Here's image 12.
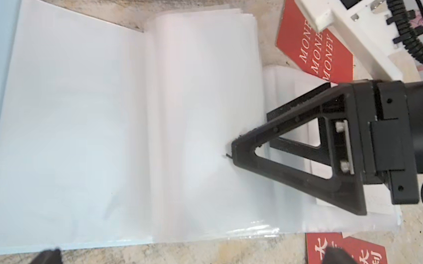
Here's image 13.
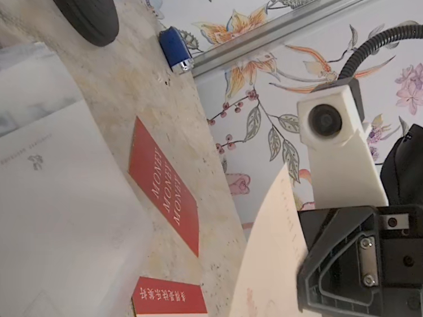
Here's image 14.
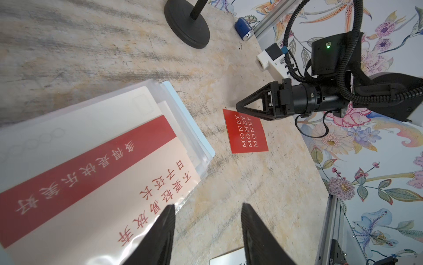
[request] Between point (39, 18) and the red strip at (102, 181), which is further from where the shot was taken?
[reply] point (39, 18)
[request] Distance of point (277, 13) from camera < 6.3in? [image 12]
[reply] no
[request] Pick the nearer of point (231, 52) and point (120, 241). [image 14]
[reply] point (120, 241)
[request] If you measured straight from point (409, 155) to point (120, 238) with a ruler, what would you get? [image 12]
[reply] 6.8in
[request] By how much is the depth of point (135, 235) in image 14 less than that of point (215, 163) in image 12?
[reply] 3.9in
